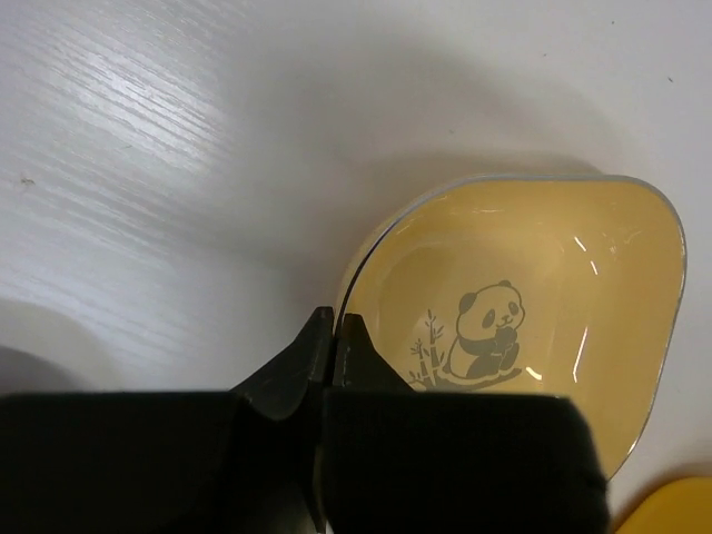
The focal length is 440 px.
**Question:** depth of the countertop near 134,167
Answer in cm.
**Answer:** 14

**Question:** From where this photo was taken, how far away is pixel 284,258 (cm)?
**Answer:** 16

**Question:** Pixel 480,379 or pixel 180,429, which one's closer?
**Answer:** pixel 180,429

